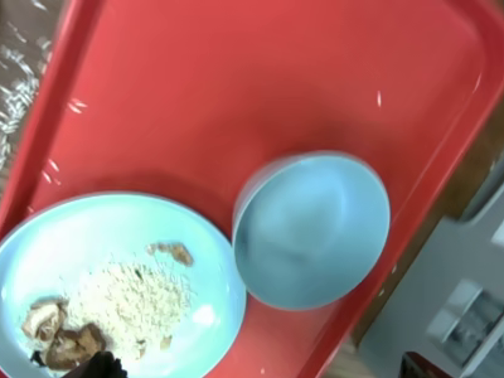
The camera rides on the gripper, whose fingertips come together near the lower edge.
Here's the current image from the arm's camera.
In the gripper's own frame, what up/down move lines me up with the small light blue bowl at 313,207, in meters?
down: 0.059m

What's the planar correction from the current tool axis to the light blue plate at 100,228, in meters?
left: 0.112m, then down: 0.054m

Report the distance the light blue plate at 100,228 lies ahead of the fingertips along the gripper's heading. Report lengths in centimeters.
18.4cm

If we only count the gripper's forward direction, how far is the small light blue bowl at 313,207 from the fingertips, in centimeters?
23.4cm

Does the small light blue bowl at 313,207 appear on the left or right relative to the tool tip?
right

